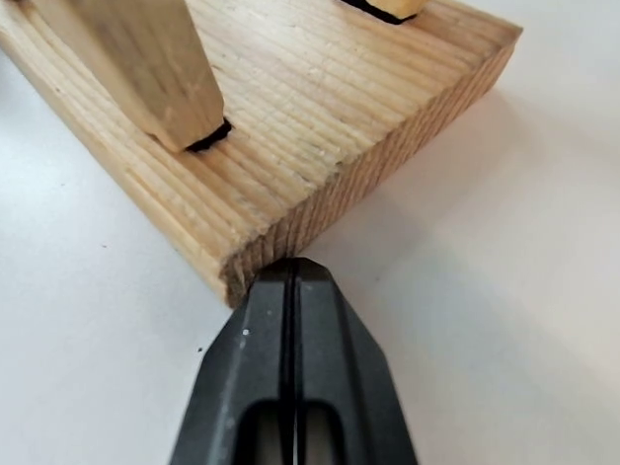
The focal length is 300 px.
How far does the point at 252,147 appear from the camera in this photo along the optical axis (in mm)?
93

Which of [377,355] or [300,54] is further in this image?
[300,54]

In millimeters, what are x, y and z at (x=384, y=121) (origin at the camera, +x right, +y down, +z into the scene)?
(25, -36, 102)

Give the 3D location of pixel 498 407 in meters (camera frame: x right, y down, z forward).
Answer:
(0.053, 0.050, 0.084)

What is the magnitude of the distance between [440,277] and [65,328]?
0.406ft

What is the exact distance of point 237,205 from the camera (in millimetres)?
84

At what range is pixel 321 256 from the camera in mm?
104

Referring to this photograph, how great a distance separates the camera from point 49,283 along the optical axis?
99mm

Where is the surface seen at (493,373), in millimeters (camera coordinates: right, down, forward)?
(54, 42, 88)

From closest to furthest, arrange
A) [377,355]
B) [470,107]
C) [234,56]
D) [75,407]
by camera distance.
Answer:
[377,355] → [75,407] → [234,56] → [470,107]

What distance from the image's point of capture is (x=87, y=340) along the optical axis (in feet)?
0.297

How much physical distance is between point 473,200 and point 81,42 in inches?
5.03

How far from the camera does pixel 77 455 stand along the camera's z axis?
7.5cm

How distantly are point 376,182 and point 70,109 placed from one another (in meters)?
0.111

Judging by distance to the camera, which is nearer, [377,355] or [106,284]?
[377,355]

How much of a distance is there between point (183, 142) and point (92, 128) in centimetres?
3.5

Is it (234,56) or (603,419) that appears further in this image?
(234,56)

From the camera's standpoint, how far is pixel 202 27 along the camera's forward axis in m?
0.121

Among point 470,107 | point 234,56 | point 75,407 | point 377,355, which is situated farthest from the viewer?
point 470,107

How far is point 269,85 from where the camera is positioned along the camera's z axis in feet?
0.350

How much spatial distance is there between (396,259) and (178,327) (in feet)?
0.247

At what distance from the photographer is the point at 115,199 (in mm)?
116

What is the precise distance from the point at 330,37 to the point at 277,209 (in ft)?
0.267
